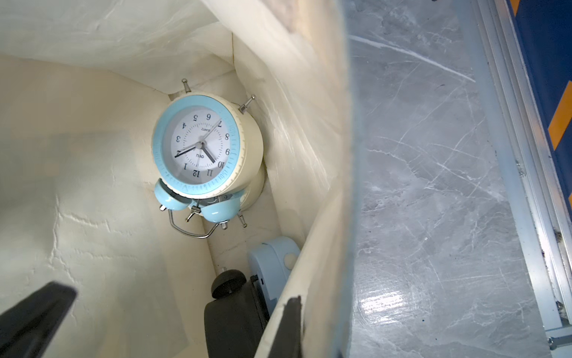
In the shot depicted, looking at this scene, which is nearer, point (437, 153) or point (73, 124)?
point (73, 124)

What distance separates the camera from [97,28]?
178 mm

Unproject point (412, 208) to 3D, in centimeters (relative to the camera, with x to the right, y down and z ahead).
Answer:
(14.9, 3.1, 28.6)

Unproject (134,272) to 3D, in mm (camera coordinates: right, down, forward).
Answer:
(-150, 87, 271)

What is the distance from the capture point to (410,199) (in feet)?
0.940

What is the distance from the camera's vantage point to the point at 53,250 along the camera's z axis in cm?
21.7

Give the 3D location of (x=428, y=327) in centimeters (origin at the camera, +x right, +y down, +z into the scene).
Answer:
(16.5, 16.0, 28.6)

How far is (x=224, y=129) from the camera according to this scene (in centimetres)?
21.8

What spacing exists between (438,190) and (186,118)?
0.901 feet

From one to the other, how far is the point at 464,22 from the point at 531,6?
0.270 feet

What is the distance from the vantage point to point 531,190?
0.952 ft

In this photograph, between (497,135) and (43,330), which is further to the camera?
(497,135)

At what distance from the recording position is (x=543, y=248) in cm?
28.6

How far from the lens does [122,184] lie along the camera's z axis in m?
0.280

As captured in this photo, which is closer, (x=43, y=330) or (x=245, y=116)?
(x=43, y=330)

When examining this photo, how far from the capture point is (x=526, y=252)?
0.902ft

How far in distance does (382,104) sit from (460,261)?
0.190 m

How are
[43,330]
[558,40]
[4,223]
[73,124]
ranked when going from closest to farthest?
[43,330] < [4,223] < [73,124] < [558,40]

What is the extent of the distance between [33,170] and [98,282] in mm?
102

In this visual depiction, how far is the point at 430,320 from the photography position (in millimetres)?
286

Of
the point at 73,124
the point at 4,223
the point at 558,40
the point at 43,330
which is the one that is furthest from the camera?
the point at 558,40

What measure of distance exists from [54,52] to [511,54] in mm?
473

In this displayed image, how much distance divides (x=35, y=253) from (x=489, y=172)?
428mm
